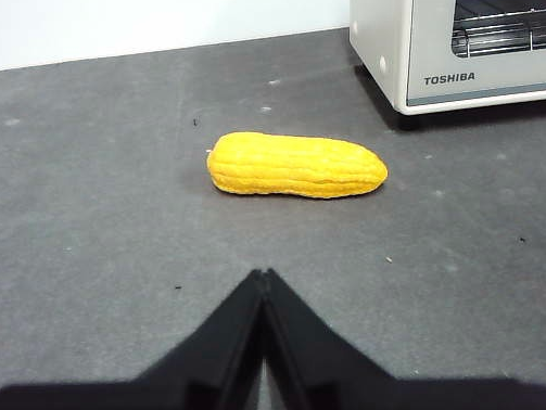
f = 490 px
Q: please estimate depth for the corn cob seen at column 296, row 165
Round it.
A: 36 cm
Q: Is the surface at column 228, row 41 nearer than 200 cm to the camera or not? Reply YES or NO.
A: YES
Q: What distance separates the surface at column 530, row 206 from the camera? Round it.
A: 34 cm
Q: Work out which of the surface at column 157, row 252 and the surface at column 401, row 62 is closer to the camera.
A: the surface at column 157, row 252
